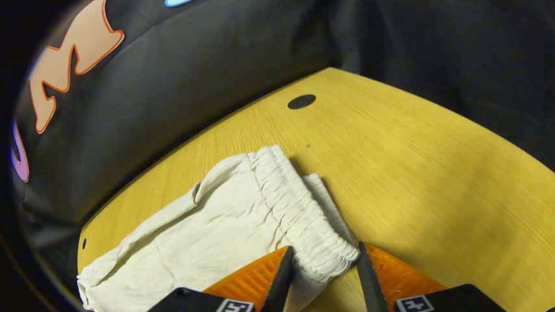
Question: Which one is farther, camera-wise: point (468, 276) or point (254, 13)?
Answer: point (254, 13)

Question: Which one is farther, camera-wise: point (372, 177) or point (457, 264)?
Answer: point (372, 177)

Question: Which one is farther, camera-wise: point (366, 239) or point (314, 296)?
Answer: point (366, 239)

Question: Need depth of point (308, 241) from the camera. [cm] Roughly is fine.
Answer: 13

